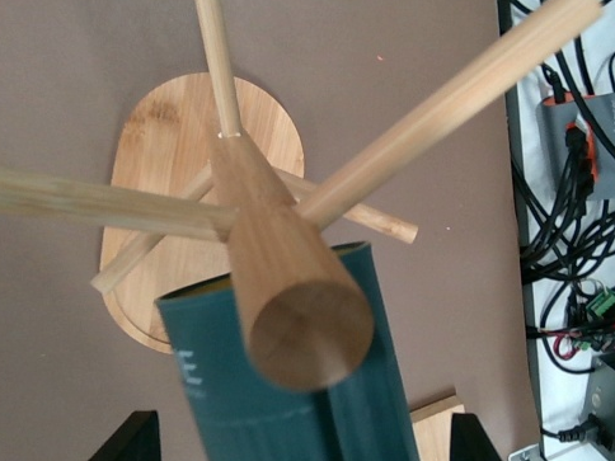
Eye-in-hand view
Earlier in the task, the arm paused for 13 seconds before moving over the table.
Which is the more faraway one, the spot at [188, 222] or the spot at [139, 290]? spot at [139, 290]
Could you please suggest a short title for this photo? Wooden peg stand from above
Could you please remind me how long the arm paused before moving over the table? The arm paused for 13 seconds.
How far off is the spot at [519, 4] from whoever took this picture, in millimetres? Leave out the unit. 375
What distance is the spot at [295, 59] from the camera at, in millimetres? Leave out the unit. 352
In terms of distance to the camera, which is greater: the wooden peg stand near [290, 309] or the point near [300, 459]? point near [300, 459]
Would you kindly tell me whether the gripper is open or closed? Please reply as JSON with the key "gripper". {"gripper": "open"}
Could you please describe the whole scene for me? A wooden stand with several pegs rises from a rounded wooden base on a brownish surface, seen from above. Dark green cylindrical objects are next to it, and the tips of a black gripper show at the bottom edge. Black cables and some electrical parts lie on a white surface along the right side.
